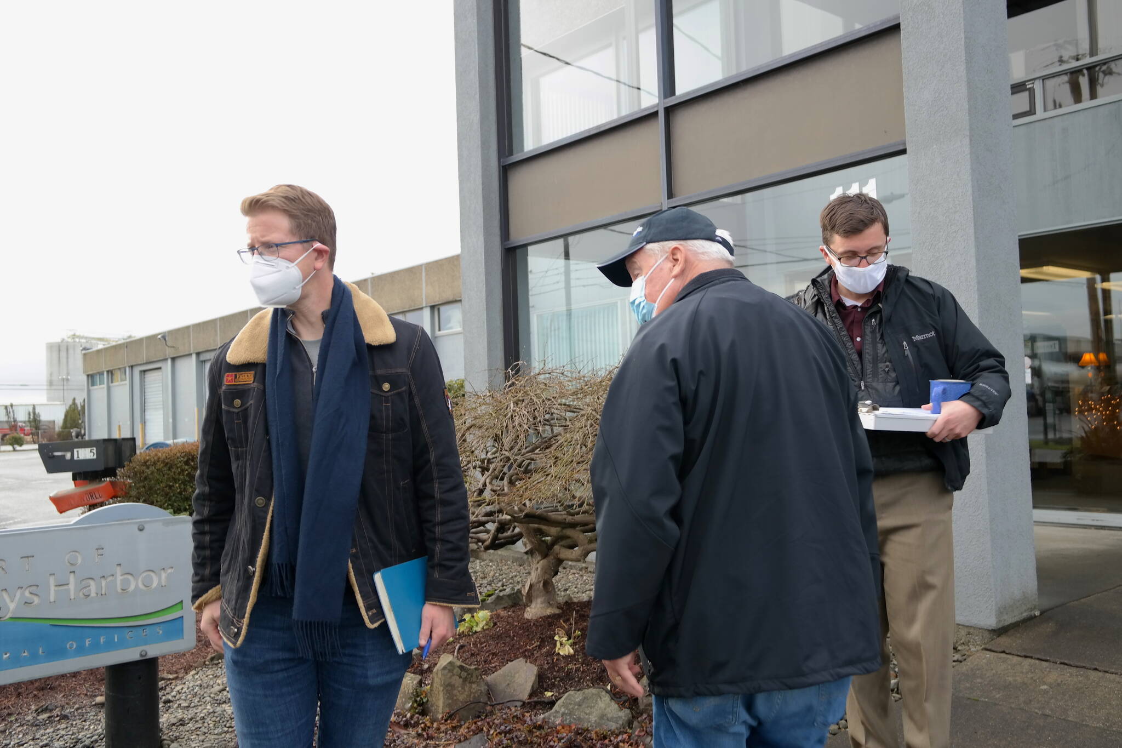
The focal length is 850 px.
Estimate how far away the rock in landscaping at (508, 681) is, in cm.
443.4
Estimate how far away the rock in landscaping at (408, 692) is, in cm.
443.8
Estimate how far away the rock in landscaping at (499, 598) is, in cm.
622.7
